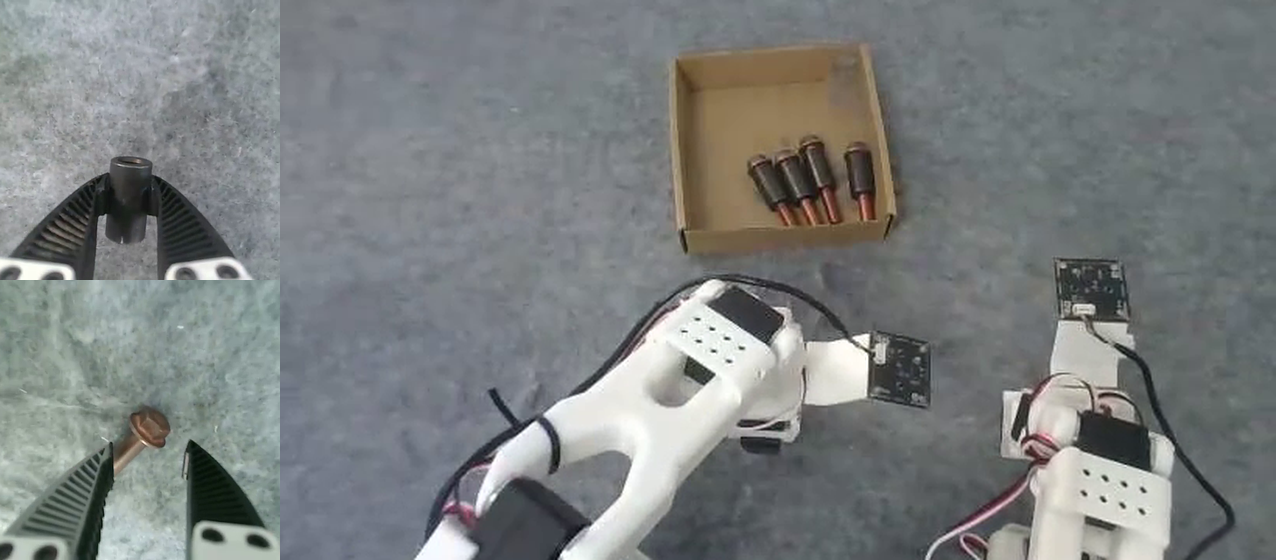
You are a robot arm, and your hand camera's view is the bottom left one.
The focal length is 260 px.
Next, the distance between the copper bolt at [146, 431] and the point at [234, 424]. 4.2 centimetres.
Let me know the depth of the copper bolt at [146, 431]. 12.0 centimetres.
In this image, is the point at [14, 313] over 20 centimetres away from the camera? Nope.
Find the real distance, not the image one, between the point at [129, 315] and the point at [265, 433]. 8.4 centimetres.
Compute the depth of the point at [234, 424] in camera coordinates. 12.6 centimetres.
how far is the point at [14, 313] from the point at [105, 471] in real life 7.3 centimetres.
